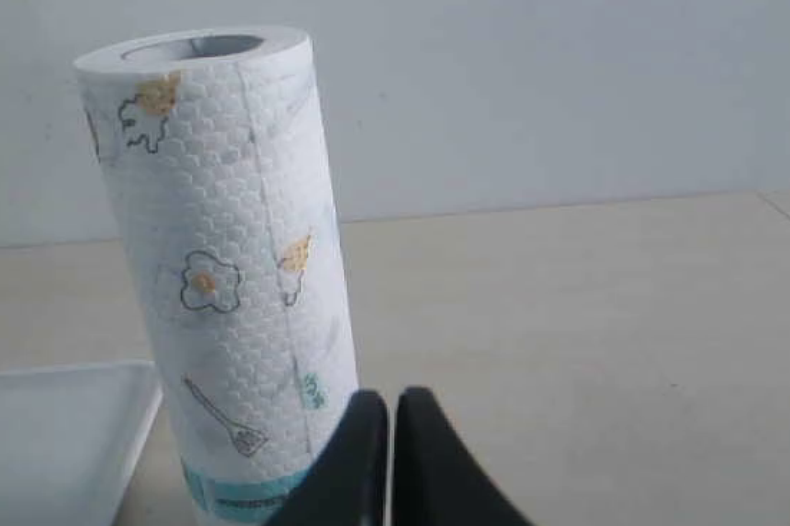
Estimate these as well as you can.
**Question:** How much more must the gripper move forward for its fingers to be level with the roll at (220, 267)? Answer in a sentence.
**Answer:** Ignoring sideways offset, the roll at (220, 267) is ahead of the fingertips along the tool axis by 13 centimeters.

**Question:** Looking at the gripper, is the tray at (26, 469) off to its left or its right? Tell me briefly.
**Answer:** The tray at (26, 469) lies to the gripper's left.

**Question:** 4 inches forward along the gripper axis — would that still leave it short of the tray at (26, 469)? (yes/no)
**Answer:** yes

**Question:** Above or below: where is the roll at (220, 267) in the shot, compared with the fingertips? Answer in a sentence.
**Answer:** The roll at (220, 267) appears above the fingertips in the shot.

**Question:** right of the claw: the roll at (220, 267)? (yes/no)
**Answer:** no

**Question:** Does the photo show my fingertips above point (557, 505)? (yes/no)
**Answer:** Yes.

